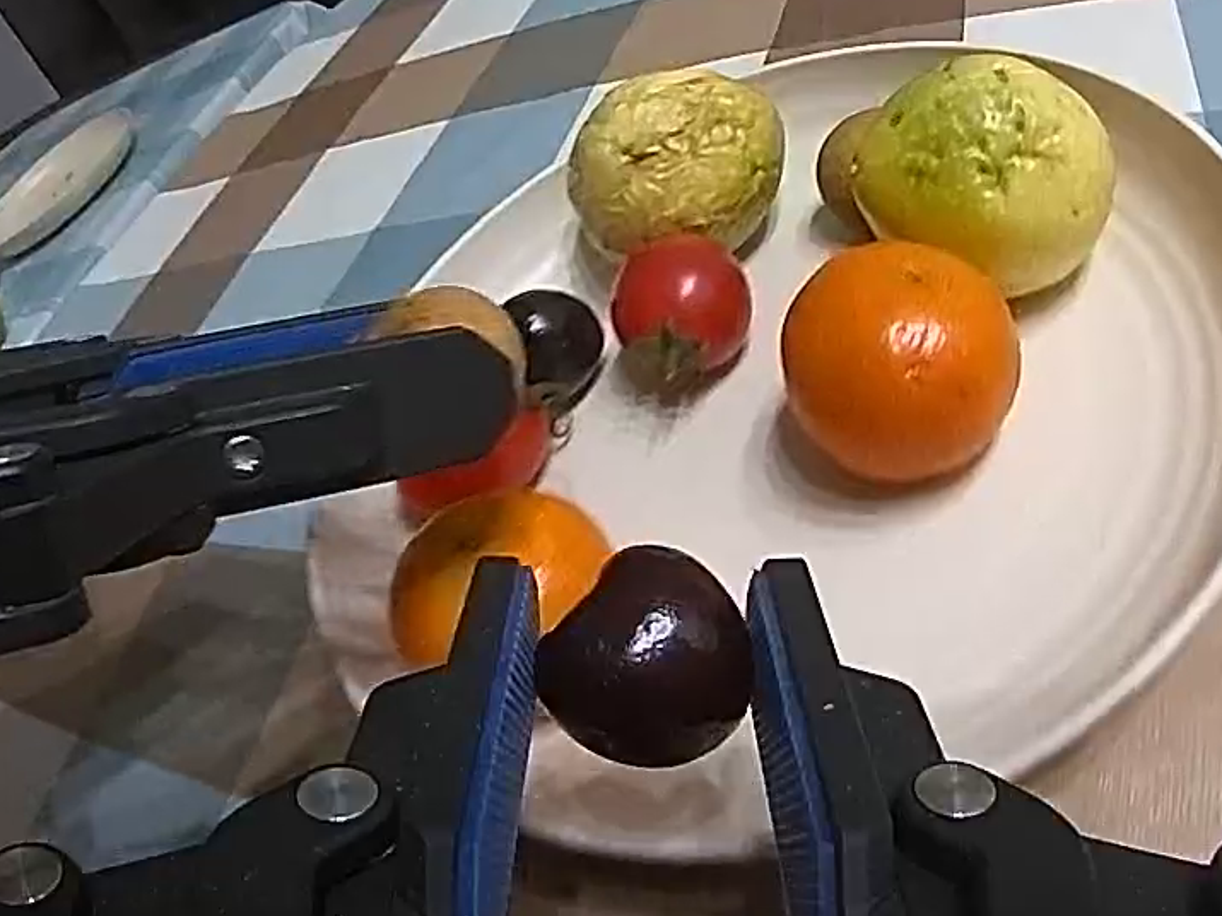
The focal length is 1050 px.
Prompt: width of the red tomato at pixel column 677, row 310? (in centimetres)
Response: 3.1 centimetres

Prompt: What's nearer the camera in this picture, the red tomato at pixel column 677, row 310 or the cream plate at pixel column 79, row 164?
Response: the red tomato

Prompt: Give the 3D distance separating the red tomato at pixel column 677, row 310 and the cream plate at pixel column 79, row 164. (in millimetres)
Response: 901 millimetres

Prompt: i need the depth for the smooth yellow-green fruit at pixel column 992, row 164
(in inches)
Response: 7.4 inches

